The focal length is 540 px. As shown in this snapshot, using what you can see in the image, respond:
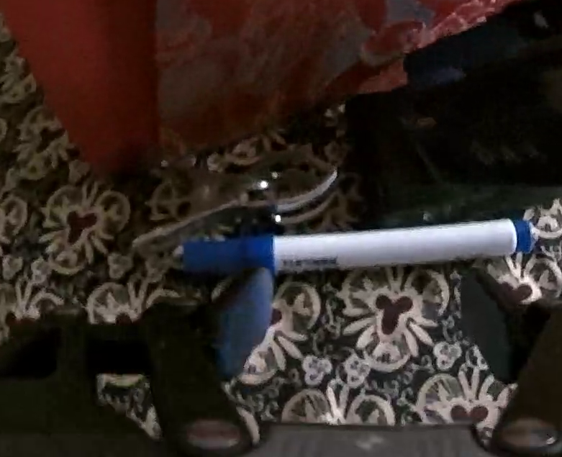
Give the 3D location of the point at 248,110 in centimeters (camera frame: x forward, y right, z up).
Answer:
(21.4, -1.4, 4.7)

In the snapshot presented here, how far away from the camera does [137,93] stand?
184 mm

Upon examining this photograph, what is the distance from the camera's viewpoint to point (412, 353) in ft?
0.627

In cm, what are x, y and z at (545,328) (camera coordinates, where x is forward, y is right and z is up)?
(8.8, 4.7, -2.0)

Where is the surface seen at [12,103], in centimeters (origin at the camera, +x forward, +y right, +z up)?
(24.7, -14.1, 5.8)

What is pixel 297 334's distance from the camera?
19.6cm

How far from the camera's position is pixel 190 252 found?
0.650ft

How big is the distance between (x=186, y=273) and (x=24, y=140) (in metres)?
0.109

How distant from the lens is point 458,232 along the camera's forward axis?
0.623 feet

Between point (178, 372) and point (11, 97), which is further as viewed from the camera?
point (11, 97)

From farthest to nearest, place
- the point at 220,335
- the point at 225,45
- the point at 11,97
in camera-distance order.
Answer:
the point at 11,97, the point at 225,45, the point at 220,335

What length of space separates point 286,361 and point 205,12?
4.85 inches

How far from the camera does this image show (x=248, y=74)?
194 mm

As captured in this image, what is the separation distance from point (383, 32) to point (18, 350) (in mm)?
173

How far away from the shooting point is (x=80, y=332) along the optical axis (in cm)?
9.1

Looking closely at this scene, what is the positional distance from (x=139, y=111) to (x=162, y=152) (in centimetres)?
2.9

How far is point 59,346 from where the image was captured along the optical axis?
0.087 m

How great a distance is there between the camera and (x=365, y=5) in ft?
0.591

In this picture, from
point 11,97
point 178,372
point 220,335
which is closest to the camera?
point 178,372

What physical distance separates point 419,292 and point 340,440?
0.477 feet

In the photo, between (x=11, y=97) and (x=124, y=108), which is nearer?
(x=124, y=108)

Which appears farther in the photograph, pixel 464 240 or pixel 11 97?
pixel 11 97

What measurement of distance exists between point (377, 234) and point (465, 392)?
0.222 ft
